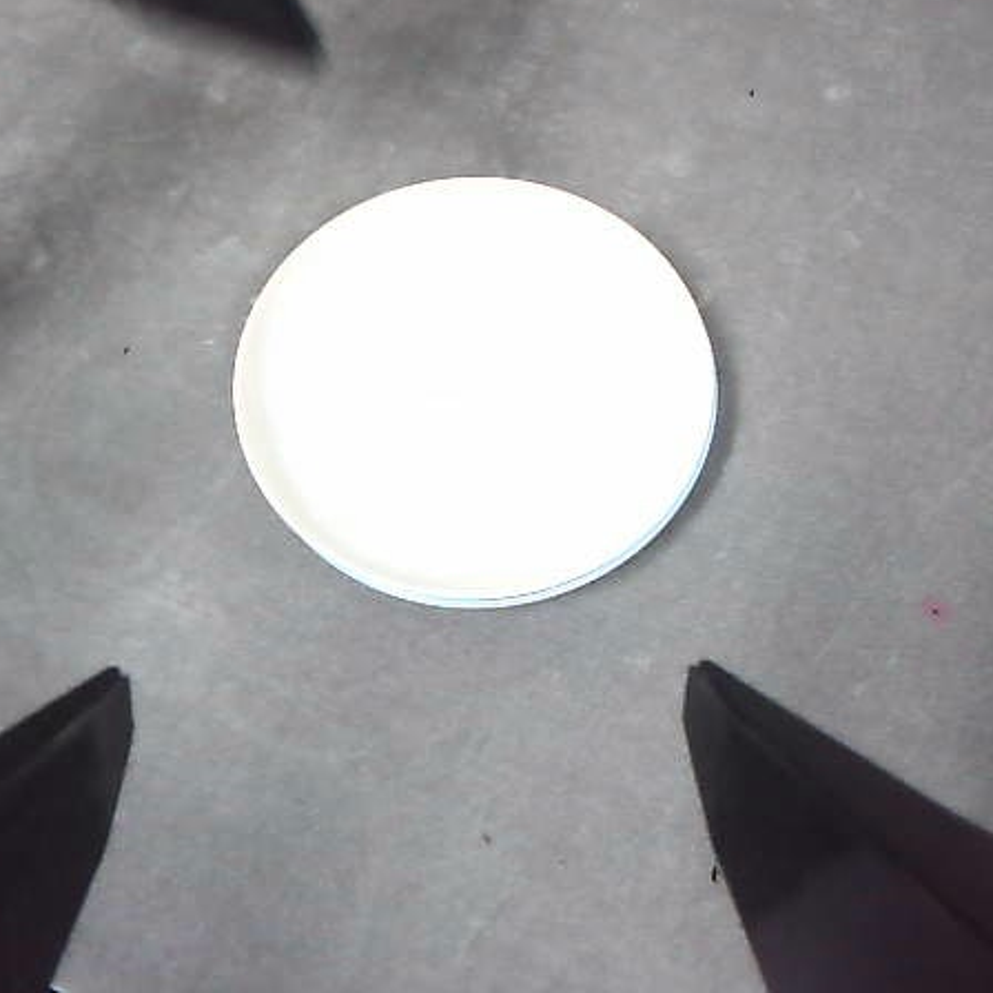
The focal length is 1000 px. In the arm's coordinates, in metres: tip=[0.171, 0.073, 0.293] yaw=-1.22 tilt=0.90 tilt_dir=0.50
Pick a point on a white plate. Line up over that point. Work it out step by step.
White plate: at (475, 371)
Spot straight below the gripper: (545, 917)
Gap right in the picture ≈ -0.017 m
Gap up in the picture ≈ 0.226 m
Picture right, in the arm's axes = (cos(yaw), sin(yaw)) = (cos(-1.22), sin(-1.22)) = (0.344, -0.939)
Picture up, in the arm's axes = (-sin(yaw), cos(yaw)) = (0.939, 0.344)
Move = gap right * picture right + gap up * picture up = -0.017 * (0.344, -0.939) + 0.226 * (0.939, 0.344) = (0.206, 0.094) m
New position = tip + move = (0.171, 0.073) + (0.206, 0.094) = (0.377, 0.167) m
Distance to move = sqrt(0.206^2 + 0.094^2) = 0.226 m
Already lined up (within 0.02 m)? 0.226 >= 0.02, so no
